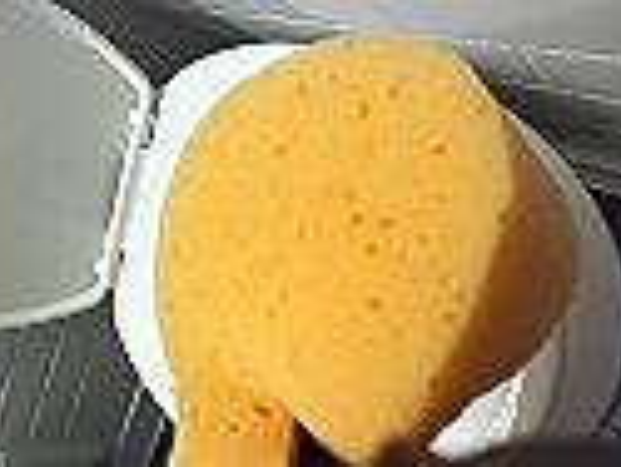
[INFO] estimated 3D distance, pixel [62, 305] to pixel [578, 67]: 537 millimeters
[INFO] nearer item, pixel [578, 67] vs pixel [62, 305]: pixel [578, 67]
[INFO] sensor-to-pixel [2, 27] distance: 393 millimeters
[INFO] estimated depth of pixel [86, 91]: 458 millimeters
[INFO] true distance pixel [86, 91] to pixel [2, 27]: 95 millimeters
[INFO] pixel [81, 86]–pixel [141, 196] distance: 135 millimeters
